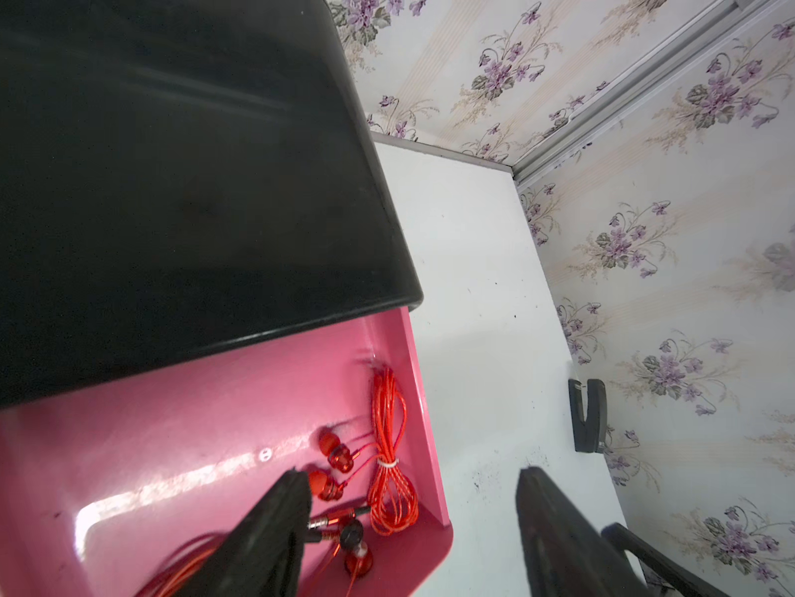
teleop check: sideways distance from claw to the pink drawer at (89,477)? [meters]
Left by 0.124 m
How far must I push the gripper forward so the fingertips line up with the pink drawer? [meters]
0.021 m
